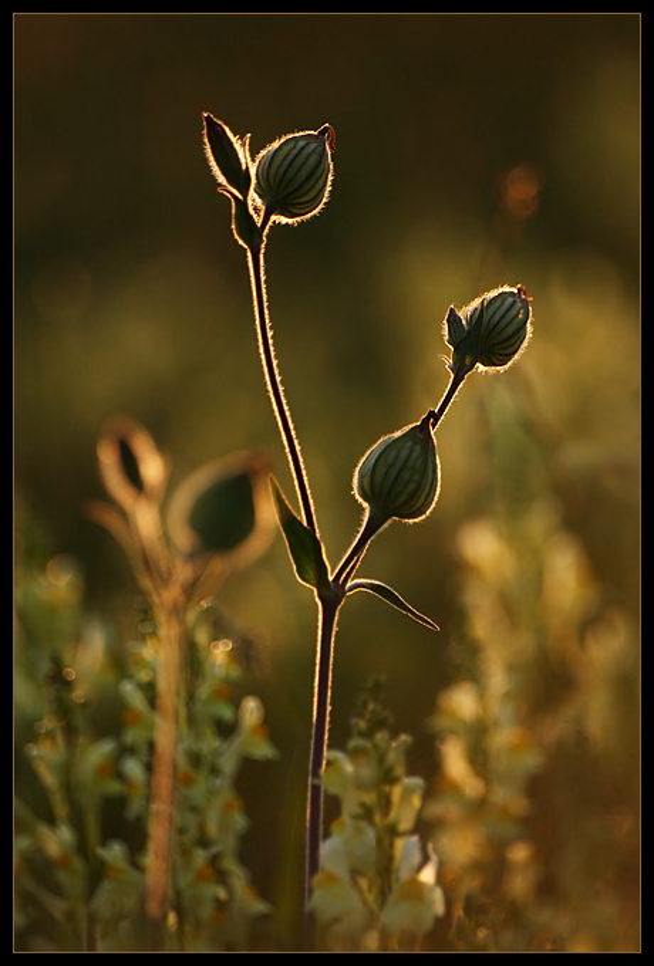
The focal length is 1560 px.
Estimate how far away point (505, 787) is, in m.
0.341
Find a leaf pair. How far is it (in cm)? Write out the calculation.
Location: (319, 567)
Edges: (272, 486), (437, 630)
Apparent size = √((437 - 272)² + (630 - 486)²) = 219 px
Real size ≈ 3.9 cm
Depth = focal length · real size / apparent size = 1560 · 3.9 / 219 = 27.8 cm
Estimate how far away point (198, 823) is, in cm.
30.7
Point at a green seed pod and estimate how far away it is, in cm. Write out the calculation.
Location: (400, 475)
Edges: (377, 522), (431, 414)
Apparent size = √((431 - 377)² + (522 - 414)²) = 121 px
Real size ≈ 2.1 cm
Depth = focal length · real size / apparent size = 1560 · 2.1 / 121 = 27.1 cm
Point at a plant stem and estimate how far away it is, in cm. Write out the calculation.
Location: (319, 735)
Edges: (307, 902), (330, 595)
Apparent size = √((330 - 307)² + (902 - 595)²) = 308 px
Real size ≈ 5.4 cm
Depth = focal length · real size / apparent size = 1560 · 5.4 / 308 = 27.4 cm
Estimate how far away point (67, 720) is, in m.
0.309
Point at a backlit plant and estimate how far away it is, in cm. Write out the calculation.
Location: (397, 455)
Edges: (306, 898), (317, 131)
Apparent size = √((317 - 306)² + (898 - 131)²) = 767 px
Real size ≈ 13.6 cm
Depth = focal length · real size / apparent size = 1560 · 13.6 / 767 = 27.7 cm
